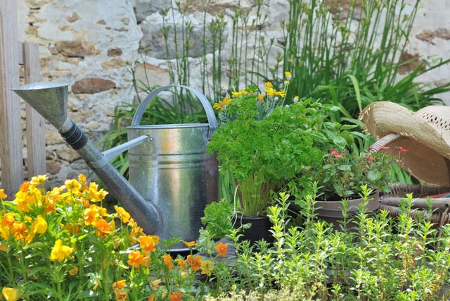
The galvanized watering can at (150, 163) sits two hundred forty-two centimetres from the camera.
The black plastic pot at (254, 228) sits two hundred eleven centimetres from the camera.
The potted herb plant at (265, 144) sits two hundred ten centimetres from the camera.
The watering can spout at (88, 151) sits two hundred four centimetres from the camera.
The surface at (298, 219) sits two hundred seventeen centimetres from the camera.
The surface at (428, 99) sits three hundred sixty-eight centimetres from the camera.
